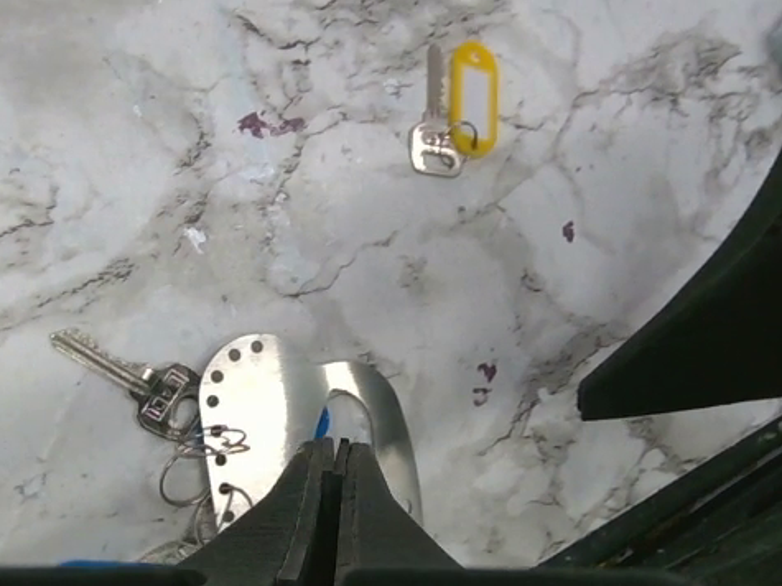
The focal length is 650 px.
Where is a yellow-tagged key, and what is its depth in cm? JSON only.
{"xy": [473, 65], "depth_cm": 27.0}
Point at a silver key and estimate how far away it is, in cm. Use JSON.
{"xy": [162, 389], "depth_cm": 21.5}
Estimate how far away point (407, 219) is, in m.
0.26
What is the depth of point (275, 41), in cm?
23.1
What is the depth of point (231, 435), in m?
0.23
